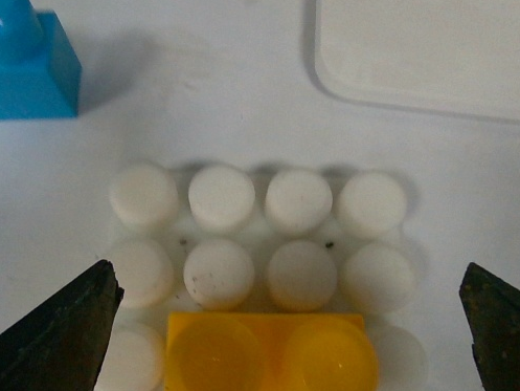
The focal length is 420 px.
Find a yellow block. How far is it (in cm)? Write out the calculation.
Location: (236, 366)
Edge pixels: (167, 366), (377, 367)
Apparent span = sqrt((377 - 167)**2 + (367 - 366)**2) = 210 px
Actual span ~ 5.6 cm
Depth = focal length * actual span / apparent span = 420 * 5.6 / 210 = 11.2 cm
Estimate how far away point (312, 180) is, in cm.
17.1
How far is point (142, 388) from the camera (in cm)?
13.8
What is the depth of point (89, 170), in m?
0.191
